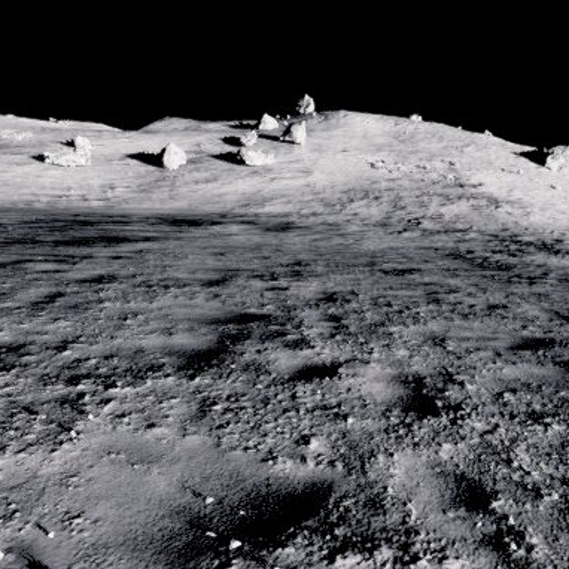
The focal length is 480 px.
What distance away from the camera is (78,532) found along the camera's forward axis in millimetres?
2234

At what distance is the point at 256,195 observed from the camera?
36.9 m

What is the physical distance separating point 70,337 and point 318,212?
1122 inches

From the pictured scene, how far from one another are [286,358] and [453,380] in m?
1.75

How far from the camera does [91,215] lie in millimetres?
22685

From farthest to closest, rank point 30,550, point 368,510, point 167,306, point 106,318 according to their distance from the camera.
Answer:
point 167,306
point 106,318
point 368,510
point 30,550

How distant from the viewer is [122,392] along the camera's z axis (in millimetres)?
3847

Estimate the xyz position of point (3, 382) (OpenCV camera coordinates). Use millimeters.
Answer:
(-2390, 825, 3714)

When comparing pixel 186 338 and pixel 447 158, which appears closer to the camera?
pixel 186 338

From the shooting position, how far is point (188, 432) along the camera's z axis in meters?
3.36

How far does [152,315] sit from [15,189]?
31292 millimetres

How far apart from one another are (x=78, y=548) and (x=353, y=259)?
41.4 ft

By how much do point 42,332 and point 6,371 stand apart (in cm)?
115

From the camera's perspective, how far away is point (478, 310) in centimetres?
894

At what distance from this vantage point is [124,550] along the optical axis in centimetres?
218

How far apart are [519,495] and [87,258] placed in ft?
30.4

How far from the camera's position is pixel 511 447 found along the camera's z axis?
3.91m

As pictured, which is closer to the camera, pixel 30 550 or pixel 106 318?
pixel 30 550

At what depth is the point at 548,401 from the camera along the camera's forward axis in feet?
16.4

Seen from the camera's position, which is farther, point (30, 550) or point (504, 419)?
point (504, 419)

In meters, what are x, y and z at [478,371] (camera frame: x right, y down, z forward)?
(2.13, 1.00, 5.63)

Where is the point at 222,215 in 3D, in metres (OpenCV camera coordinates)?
(-3.82, -4.06, 28.45)

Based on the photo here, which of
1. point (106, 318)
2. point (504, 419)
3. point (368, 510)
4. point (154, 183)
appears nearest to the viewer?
point (368, 510)
